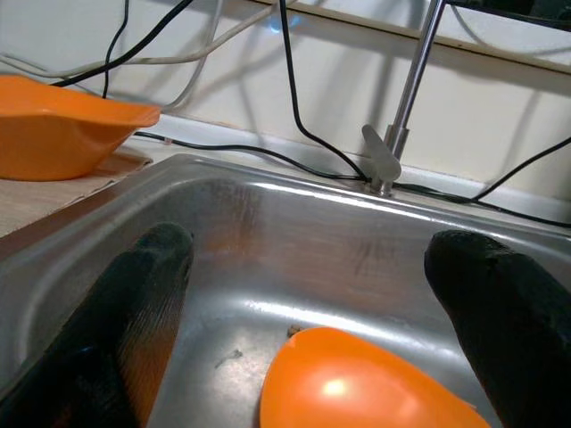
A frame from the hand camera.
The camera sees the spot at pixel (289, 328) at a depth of 17.2 in.
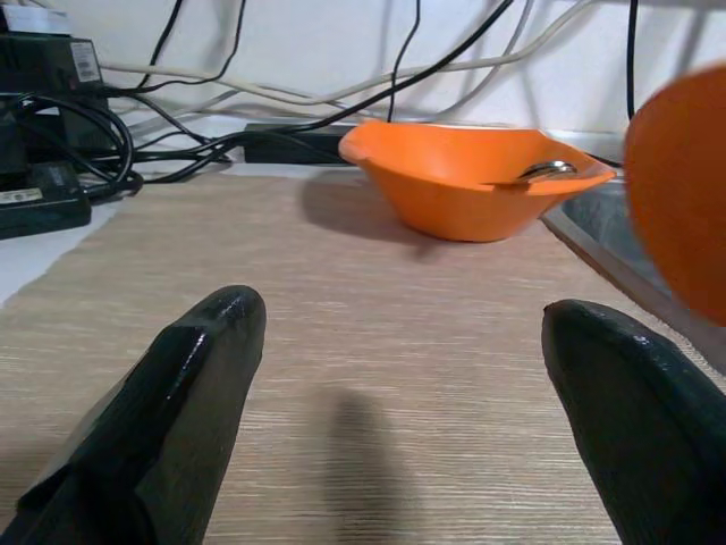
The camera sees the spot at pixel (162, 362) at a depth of 2.7 in.
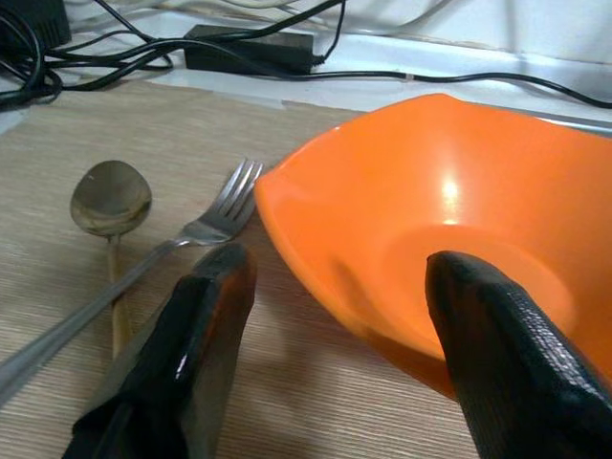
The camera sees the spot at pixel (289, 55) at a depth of 15.6 in.
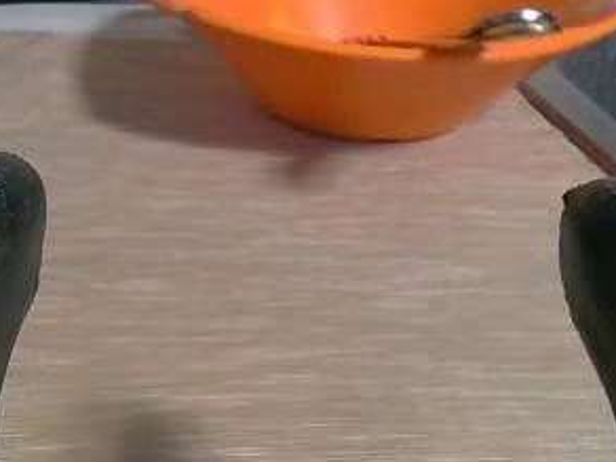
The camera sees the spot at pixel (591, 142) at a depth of 13.9 in.
